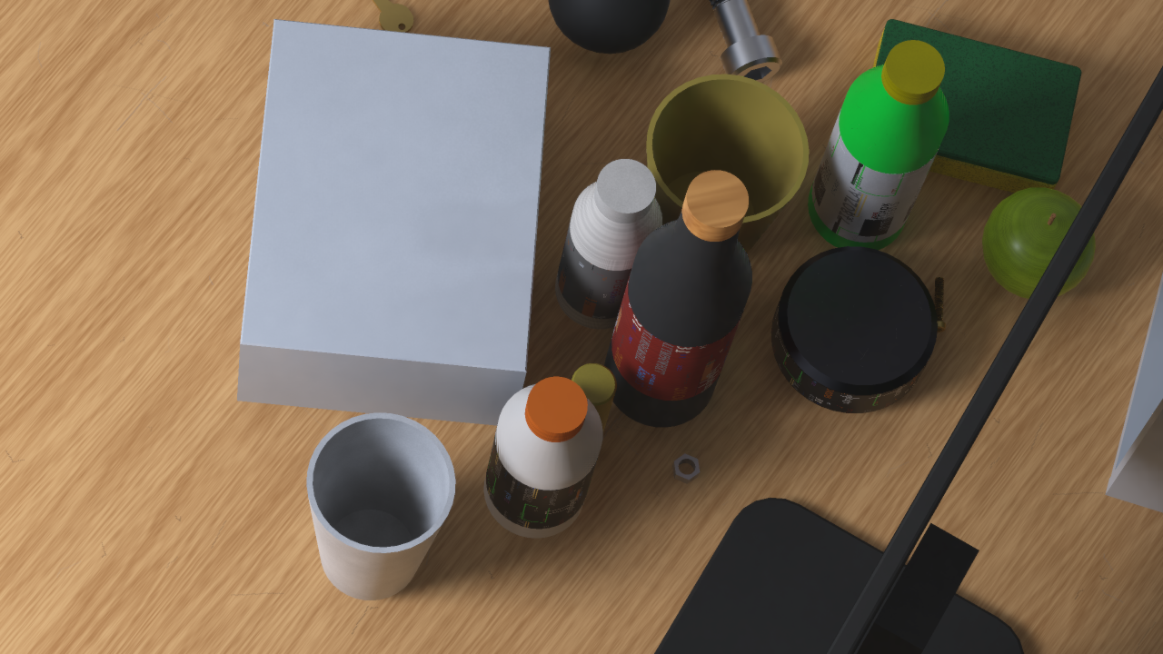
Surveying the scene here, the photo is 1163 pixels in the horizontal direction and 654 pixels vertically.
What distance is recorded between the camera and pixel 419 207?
2009 millimetres

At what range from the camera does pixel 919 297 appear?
6.790 ft

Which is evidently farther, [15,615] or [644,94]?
[644,94]

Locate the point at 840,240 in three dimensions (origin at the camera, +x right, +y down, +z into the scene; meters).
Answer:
(0.139, -0.047, 2.105)

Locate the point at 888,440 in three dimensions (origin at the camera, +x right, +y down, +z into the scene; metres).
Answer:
(0.163, 0.060, 2.075)

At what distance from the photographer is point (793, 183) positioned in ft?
6.66

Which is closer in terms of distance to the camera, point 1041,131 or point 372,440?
point 372,440

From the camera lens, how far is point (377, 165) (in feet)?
6.61

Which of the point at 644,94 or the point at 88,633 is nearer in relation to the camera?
the point at 88,633

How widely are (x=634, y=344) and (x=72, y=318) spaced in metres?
0.30

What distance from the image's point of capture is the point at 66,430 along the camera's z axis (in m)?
2.03

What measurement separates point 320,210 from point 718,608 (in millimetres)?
290

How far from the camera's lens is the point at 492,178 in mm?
2019

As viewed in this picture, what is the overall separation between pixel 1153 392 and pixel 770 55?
10.80 inches

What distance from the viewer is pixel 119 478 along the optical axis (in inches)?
79.69

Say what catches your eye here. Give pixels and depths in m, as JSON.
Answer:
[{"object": "sponge", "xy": [997, 109], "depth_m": 2.123}]

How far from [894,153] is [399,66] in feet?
0.86

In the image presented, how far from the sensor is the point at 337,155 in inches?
79.34
